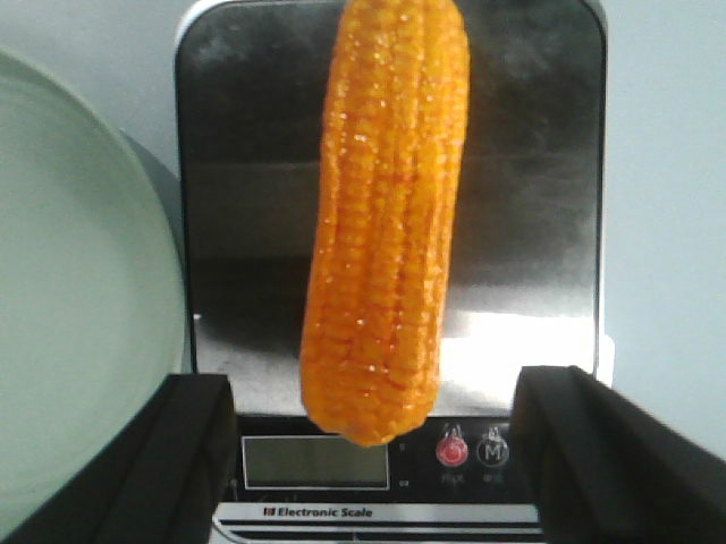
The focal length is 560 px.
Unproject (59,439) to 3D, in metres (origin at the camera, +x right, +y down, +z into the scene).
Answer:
(-0.124, 0.075, 0.233)

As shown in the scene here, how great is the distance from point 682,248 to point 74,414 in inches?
9.87

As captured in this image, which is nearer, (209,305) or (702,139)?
(209,305)

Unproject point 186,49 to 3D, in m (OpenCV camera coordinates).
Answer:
(-0.055, -0.067, 0.180)

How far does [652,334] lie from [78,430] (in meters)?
0.234

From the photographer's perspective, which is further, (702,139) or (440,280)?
(702,139)

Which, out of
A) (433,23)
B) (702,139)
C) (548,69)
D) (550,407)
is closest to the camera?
(550,407)

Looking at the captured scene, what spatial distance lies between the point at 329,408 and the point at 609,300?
0.417 ft

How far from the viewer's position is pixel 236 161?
7.23 inches

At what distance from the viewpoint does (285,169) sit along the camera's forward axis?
18.3 centimetres

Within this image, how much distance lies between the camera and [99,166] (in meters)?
0.215

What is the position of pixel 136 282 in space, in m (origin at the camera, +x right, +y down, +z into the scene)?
(-0.088, 0.009, 0.220)

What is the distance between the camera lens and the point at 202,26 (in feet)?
0.589

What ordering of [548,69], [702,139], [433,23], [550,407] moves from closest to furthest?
[550,407] → [433,23] → [548,69] → [702,139]

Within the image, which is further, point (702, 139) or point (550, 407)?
point (702, 139)

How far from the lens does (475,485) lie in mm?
207

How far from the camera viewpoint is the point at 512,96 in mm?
176

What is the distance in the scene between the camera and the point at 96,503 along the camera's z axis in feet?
0.246

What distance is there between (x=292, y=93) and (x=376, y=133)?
4.8 cm

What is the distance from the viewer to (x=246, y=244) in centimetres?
18.7

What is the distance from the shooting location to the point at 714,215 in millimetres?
214

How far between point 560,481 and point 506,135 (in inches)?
4.63

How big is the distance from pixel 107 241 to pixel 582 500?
19.7cm
